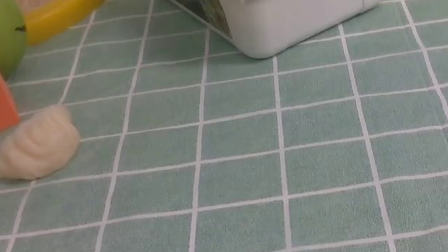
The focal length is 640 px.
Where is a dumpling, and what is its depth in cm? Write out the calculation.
Location: (38, 149)
Opposite edges: (17, 126), (51, 172)
Span in pixels = sqrt((51 - 17)**2 + (172 - 126)**2) = 57 px
Actual span ~ 3.3 cm
Depth = focal length * actual span / span in pixels = 640 * 3.3 / 57 = 37.1 cm
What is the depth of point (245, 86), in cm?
41.9
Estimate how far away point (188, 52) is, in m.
0.463
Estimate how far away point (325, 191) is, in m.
0.335
